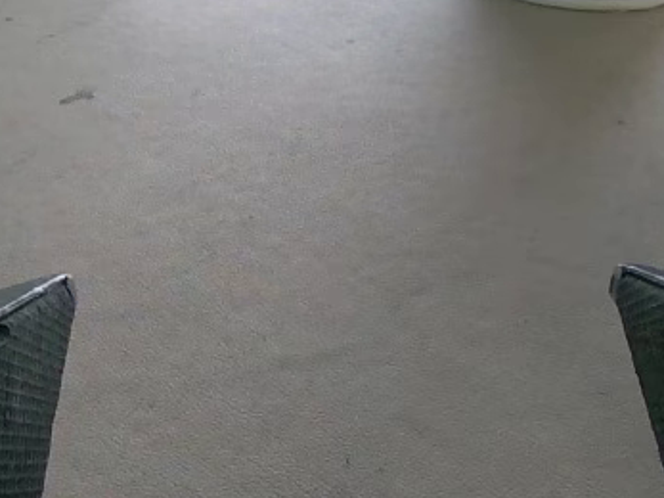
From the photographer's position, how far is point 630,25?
0.673ft

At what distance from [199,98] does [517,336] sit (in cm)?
10.0

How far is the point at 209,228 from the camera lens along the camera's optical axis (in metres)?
0.16

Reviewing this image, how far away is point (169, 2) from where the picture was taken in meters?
0.22

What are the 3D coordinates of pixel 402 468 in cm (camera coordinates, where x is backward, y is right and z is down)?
(-12.1, 1.1, 3.5)

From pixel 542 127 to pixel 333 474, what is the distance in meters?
0.10

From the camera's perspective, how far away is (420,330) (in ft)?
0.46

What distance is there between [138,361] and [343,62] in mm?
101

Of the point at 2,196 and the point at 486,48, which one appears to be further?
the point at 486,48

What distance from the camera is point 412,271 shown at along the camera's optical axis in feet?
0.49

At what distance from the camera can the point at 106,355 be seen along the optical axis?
0.446ft

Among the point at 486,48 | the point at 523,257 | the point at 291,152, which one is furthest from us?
the point at 486,48

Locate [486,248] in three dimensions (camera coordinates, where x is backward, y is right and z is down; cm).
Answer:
(-15.1, 3.0, 0.0)

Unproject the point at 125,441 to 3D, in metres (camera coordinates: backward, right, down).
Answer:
(-0.125, -0.035, 0.032)

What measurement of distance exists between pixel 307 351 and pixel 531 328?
1.58 inches

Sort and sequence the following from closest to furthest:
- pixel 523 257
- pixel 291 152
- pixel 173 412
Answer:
pixel 173 412 → pixel 523 257 → pixel 291 152

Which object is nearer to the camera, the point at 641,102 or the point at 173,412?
the point at 173,412

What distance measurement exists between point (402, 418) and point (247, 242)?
50 millimetres

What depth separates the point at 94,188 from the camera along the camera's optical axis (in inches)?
6.57

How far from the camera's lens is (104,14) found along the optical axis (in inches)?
8.62

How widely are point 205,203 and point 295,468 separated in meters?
0.07

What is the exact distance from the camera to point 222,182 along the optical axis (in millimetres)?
167

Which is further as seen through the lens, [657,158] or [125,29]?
[125,29]
